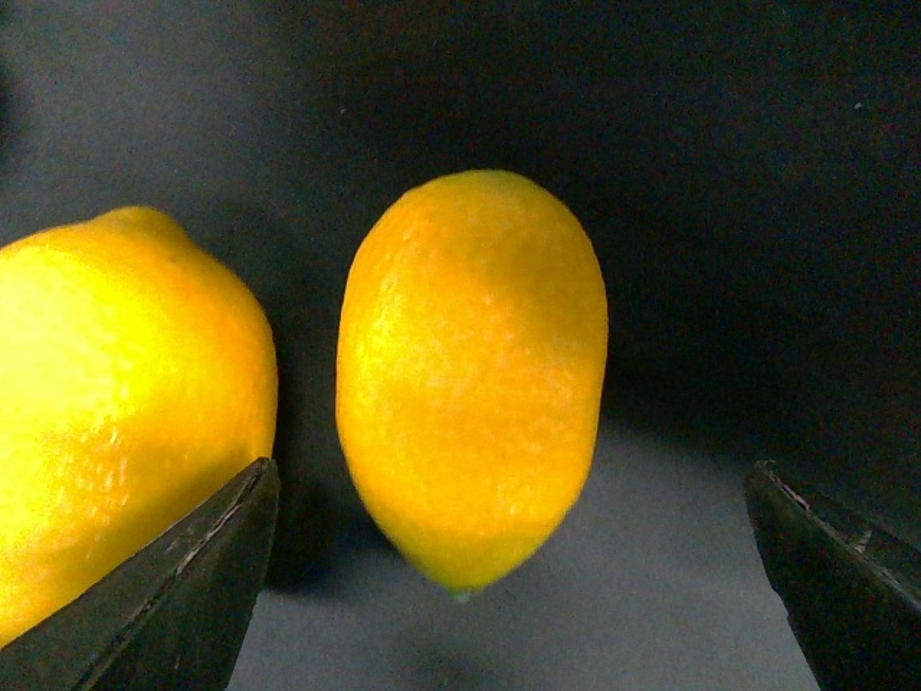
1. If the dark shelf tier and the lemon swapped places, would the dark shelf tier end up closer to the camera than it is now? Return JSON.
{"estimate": "yes"}
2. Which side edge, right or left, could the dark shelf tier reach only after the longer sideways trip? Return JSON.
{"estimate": "left"}
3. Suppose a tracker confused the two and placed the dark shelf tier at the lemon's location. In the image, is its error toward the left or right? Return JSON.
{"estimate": "left"}
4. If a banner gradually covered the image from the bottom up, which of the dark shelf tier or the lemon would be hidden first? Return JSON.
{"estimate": "the lemon"}
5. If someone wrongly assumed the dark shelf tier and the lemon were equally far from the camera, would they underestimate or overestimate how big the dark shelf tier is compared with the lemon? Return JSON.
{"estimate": "underestimate"}
